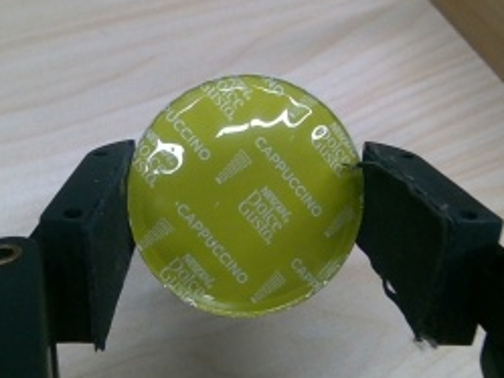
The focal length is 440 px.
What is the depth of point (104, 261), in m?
0.073
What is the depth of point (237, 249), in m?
0.084
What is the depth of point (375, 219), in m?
0.087
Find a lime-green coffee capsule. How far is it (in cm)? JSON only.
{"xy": [245, 178], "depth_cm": 8.4}
